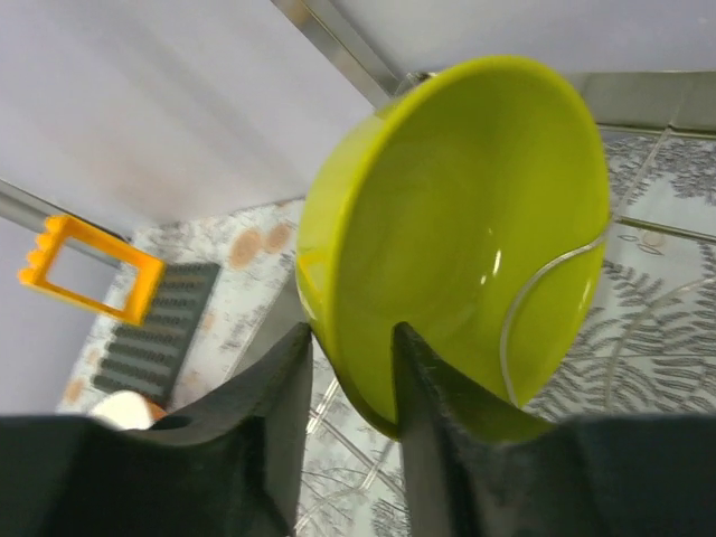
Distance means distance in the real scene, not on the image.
1. Between point <521, 74> and point <25, 333>, how far is it?
About 58.1 cm apart.
2. What's the straight distance from point <538, 320> over to point <558, 120>?
Best guess: 6.9 cm.
3. How far into the scene is point <662, 352>, counting from the camera?
I'd say 18.3 cm.
4. From the camera, how far is point <538, 320>?
17.3 cm, roughly.
5. What's the z-distance of point <190, 270> from the camera?
About 42.9 cm.
6. Tell me the distance from the viewpoint to point <521, 74>.
12.8 cm.
